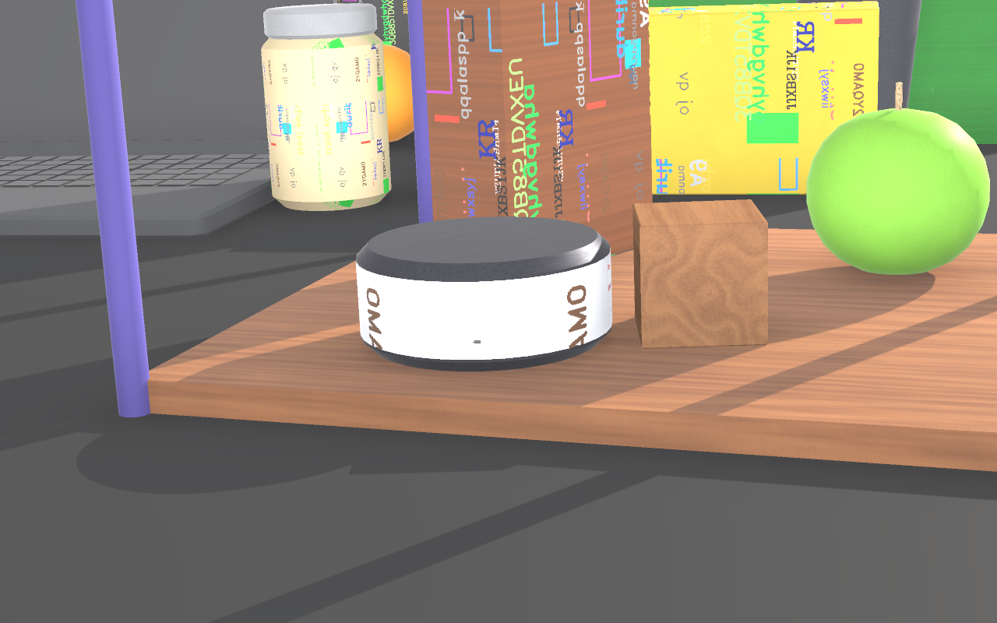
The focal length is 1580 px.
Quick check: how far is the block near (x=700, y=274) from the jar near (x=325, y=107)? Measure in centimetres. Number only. 37.0
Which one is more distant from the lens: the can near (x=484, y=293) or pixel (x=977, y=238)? pixel (x=977, y=238)
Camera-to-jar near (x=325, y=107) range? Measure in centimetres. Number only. 82.9
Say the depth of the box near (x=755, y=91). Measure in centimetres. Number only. 82.9
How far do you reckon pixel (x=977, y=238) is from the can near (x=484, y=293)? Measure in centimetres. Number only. 26.9
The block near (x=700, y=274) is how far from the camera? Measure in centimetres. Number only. 50.8
